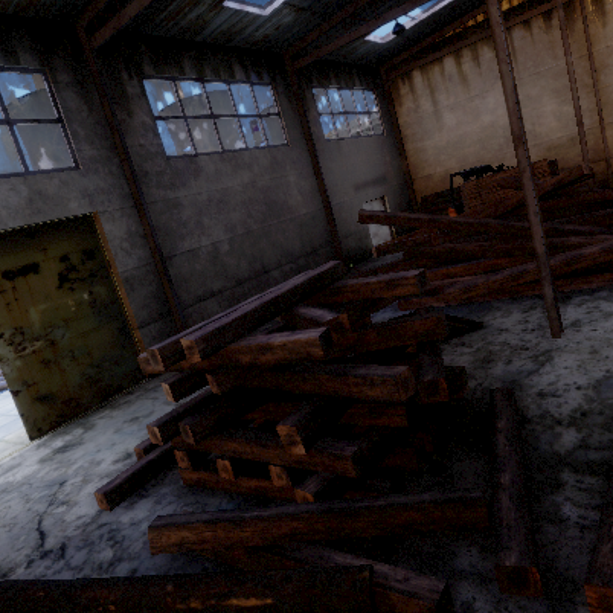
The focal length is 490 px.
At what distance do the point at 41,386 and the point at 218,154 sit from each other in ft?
25.3

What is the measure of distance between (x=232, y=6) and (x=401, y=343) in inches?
426

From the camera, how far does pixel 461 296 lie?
981 centimetres

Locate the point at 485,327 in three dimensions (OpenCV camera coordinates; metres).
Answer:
(2.97, 0.34, 8.37)

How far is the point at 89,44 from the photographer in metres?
10.2

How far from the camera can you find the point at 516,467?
418cm

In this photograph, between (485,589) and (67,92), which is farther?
(67,92)

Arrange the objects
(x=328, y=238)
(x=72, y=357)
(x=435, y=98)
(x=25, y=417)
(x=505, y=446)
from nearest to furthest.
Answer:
(x=505, y=446)
(x=25, y=417)
(x=72, y=357)
(x=328, y=238)
(x=435, y=98)

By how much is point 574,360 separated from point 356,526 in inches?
156

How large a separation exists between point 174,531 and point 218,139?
1184cm

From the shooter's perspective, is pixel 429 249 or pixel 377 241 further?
pixel 377 241

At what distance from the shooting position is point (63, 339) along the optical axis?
9534 millimetres

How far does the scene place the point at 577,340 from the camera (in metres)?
6.87

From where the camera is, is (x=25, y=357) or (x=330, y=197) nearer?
(x=25, y=357)

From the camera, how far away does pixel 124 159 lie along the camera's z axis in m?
10.8

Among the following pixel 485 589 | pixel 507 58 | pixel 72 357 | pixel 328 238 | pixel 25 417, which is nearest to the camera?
pixel 485 589

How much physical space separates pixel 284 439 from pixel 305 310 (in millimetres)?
1564

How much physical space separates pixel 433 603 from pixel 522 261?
8608 millimetres

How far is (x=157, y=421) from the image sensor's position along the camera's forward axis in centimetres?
550

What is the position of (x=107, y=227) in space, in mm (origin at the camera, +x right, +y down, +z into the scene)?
(-4359, -1722, 10373)

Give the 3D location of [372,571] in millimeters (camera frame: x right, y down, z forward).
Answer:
(444, 1809, 3397)

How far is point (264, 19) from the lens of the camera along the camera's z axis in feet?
44.7

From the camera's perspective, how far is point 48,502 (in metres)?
6.29
